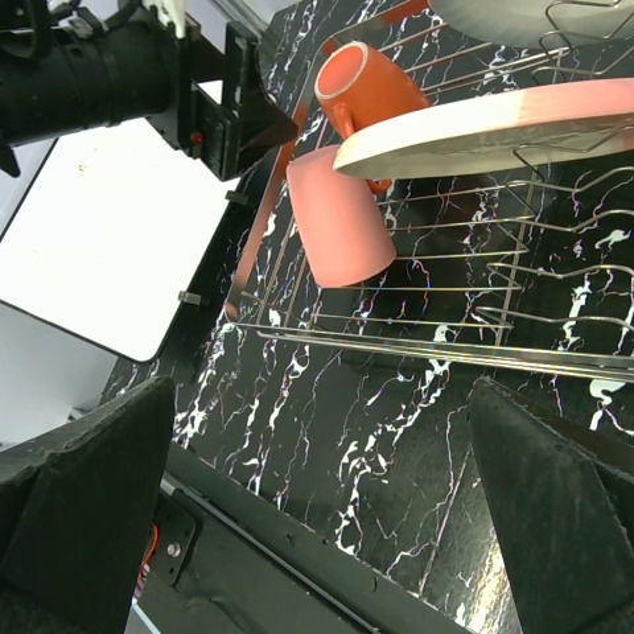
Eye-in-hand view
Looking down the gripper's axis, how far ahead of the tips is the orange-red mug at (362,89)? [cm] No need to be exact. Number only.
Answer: 34
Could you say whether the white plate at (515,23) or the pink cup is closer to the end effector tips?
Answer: pink cup
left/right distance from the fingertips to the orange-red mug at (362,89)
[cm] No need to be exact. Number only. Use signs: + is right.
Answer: 4
